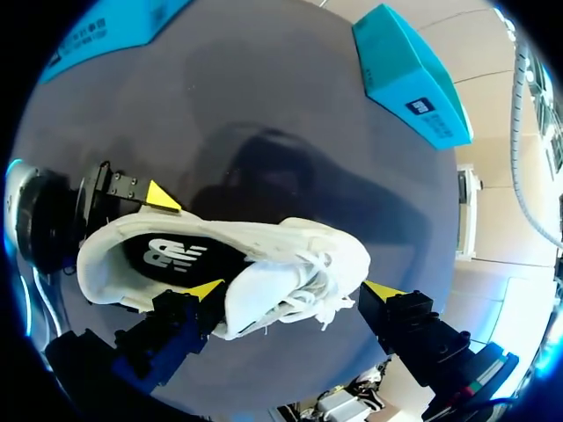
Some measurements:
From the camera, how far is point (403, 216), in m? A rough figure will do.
The estimated depth of point (403, 216) from the camera is 0.34 meters.

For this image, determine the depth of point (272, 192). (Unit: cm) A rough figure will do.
In camera coordinates, point (272, 192) has a depth of 22 centimeters.

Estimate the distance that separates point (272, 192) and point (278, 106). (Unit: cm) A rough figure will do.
The distance separating point (272, 192) and point (278, 106) is roughly 12 centimeters.

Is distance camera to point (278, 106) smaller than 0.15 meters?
no

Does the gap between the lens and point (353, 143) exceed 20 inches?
no

